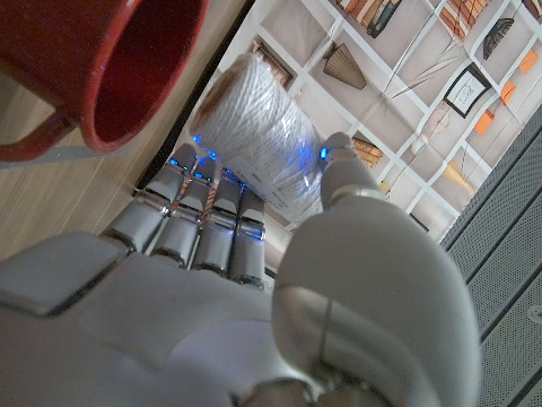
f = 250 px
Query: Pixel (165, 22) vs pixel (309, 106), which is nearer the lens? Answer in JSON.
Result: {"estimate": "pixel (165, 22)"}
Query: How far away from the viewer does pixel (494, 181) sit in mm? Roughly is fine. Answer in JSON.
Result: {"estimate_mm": 1508}
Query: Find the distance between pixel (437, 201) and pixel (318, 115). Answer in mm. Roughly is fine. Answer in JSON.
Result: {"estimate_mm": 467}
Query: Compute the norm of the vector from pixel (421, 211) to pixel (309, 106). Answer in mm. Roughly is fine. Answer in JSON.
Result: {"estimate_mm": 477}
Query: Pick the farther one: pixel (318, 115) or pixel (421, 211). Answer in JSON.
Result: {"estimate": "pixel (421, 211)"}
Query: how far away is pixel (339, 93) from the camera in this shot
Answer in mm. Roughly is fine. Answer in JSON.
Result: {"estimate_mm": 711}
